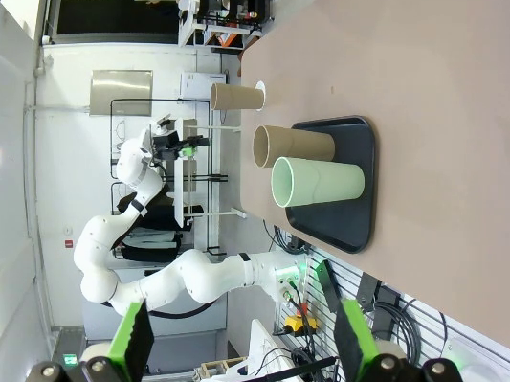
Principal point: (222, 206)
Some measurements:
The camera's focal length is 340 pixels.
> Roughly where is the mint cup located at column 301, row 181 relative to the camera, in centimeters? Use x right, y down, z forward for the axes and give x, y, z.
(13.0, -4.3, 55.0)
